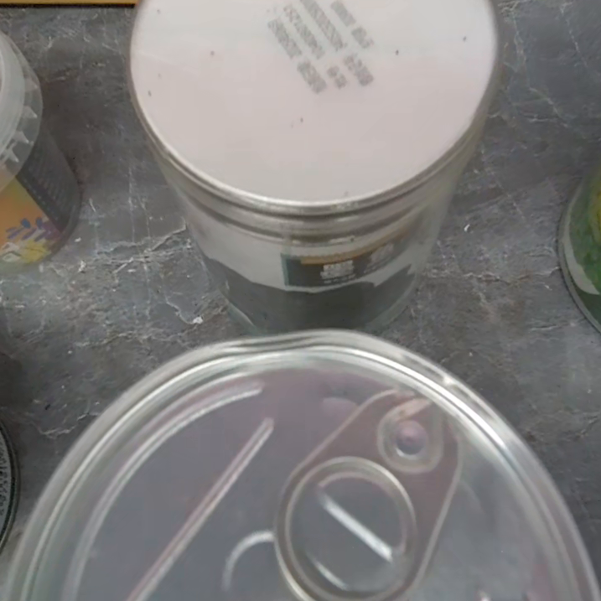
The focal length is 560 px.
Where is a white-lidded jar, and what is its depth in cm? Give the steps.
Location: (313, 30)
Edge pixels: (139, 115), (488, 110)
Apparent span = sqrt((488 - 139)**2 + (115 - 110)**2) = 349 px
Real span ~ 7.8 cm
Distance = focal length * real span / apparent span = 560 * 7.8 / 349 = 12.5 cm
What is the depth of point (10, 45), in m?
0.18
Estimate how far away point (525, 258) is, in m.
0.22
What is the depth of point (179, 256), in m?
0.23
